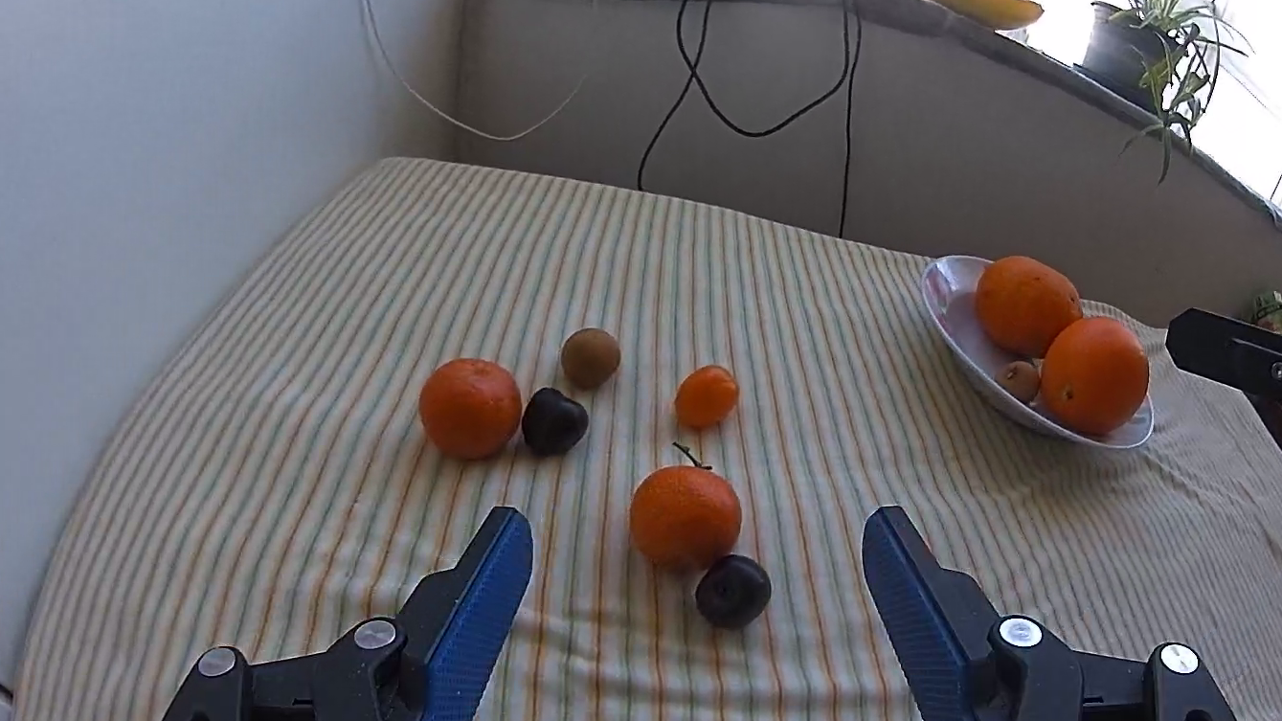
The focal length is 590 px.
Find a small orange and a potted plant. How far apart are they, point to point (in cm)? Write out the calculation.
Small orange: pixel (472, 405), depth ≈ 19.6 cm
Potted plant: pixel (1153, 51), depth ≈ 43.2 cm
Offset across the image ≈ 67.7 cm
Depth offset = 43.2 − 19.6 = 23.6 cm
Straight-line distance = √(offset across the image² + depth offset²) = √(67.7² + 23.6²) = 71.7 cm
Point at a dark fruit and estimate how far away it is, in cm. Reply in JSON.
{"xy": [733, 592], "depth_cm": 17.2}
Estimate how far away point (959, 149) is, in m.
0.56
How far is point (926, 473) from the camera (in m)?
0.26
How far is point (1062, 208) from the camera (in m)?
0.59
